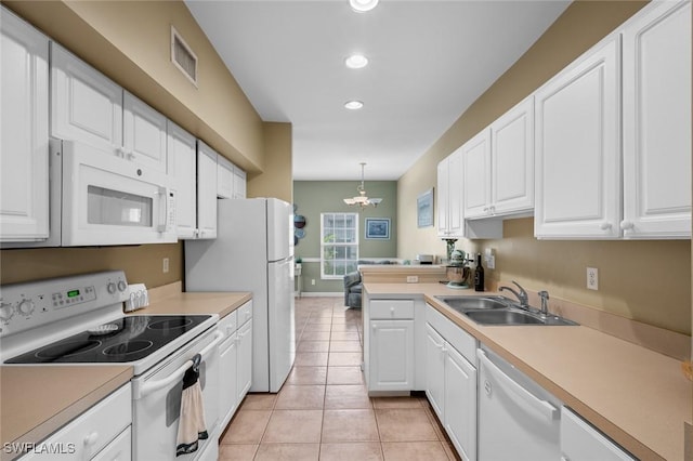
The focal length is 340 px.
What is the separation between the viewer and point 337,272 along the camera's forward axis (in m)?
7.70

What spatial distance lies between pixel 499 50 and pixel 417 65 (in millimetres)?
569

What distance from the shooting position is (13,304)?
133 centimetres

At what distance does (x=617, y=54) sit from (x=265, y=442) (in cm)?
272

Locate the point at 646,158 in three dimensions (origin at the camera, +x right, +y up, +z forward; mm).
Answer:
(964, 231, 1081)

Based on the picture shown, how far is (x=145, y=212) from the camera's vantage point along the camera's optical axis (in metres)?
1.65

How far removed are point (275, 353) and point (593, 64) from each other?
9.23 ft

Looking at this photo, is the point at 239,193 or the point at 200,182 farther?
the point at 239,193

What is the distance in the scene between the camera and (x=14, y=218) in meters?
1.08

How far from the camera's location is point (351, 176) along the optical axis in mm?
7348

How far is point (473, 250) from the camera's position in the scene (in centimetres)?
331

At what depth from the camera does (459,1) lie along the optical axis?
1.86 meters

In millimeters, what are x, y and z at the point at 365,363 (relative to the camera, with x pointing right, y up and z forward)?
(175, -1226, 3115)

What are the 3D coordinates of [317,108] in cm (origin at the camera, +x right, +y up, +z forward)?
(-29, 125, 346)

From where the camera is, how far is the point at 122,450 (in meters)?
1.15

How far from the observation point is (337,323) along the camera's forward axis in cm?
529

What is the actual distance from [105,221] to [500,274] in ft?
8.69

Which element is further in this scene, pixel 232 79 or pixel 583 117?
pixel 232 79

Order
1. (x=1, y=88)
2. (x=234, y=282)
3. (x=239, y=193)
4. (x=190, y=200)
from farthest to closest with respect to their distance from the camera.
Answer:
(x=239, y=193) > (x=234, y=282) > (x=190, y=200) > (x=1, y=88)

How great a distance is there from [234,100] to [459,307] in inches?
95.7

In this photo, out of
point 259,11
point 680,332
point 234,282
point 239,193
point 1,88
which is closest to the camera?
point 1,88

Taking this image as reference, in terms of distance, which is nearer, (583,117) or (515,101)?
(583,117)

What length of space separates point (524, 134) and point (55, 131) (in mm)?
2118
